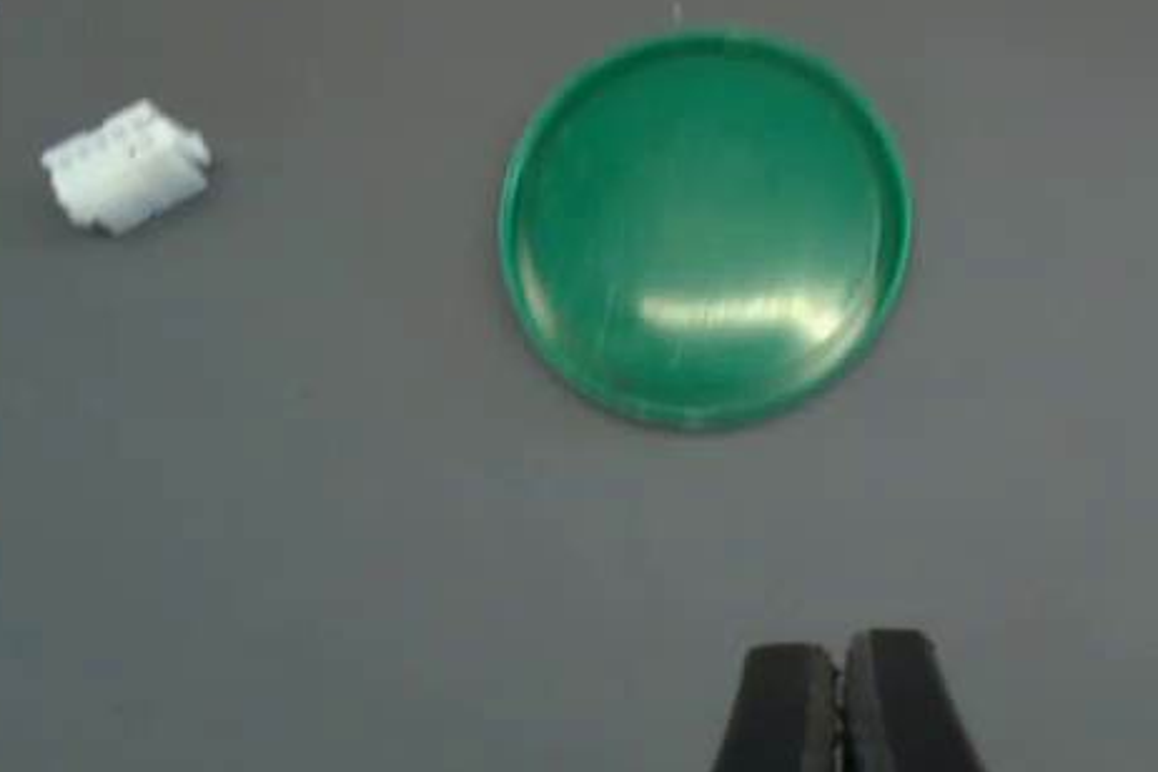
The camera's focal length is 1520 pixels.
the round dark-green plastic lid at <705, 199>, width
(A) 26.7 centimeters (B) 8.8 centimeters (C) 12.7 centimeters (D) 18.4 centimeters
B

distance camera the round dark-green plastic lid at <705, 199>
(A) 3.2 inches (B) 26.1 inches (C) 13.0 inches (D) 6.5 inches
C

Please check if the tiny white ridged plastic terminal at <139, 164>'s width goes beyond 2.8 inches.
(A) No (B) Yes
A

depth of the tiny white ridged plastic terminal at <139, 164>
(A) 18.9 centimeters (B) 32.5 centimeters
B

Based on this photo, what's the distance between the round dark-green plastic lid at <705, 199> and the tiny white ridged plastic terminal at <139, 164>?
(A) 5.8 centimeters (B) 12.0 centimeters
B

